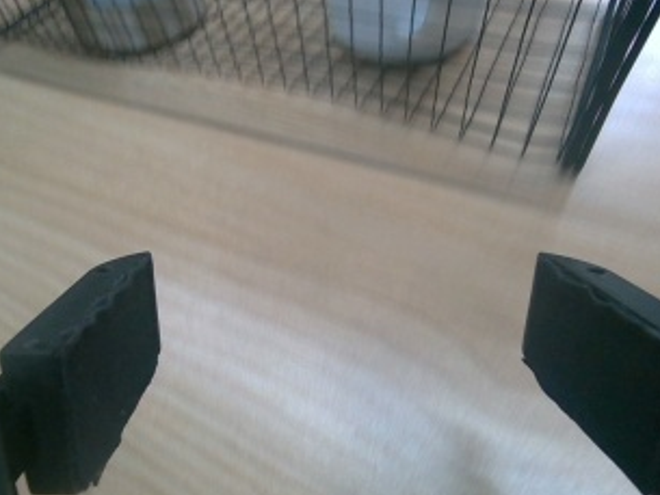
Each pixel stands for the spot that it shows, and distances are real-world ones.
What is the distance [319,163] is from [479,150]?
0.228 ft

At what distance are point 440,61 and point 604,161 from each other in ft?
0.32

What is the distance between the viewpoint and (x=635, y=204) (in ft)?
0.60

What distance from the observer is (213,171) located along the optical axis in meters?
0.21

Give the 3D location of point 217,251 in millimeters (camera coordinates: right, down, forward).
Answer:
(-45, 2, 184)

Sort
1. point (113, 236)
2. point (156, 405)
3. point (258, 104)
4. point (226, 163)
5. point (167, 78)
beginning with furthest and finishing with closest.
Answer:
1. point (167, 78)
2. point (258, 104)
3. point (226, 163)
4. point (113, 236)
5. point (156, 405)

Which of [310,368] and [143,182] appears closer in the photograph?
[310,368]

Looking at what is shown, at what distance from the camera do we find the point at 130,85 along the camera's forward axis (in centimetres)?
26.4

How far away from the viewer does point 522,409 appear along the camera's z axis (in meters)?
0.14

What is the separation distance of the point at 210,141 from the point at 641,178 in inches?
7.30

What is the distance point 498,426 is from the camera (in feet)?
0.46

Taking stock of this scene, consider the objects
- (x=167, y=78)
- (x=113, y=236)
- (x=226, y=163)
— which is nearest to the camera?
(x=113, y=236)

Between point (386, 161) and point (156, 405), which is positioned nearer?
point (156, 405)

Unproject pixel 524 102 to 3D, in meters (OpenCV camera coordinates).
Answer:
(0.090, -0.068, 0.225)

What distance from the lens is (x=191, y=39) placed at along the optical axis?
0.29m

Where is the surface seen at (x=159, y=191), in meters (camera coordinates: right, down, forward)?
(-0.077, -0.025, 0.208)

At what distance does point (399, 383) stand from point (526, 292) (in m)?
0.06

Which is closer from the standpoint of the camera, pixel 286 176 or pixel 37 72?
pixel 286 176

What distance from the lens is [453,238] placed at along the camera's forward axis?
0.592 ft

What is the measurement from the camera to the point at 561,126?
21.3cm

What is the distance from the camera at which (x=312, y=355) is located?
0.15 meters

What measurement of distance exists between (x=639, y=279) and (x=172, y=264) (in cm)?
16.8

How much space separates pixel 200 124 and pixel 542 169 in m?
0.16
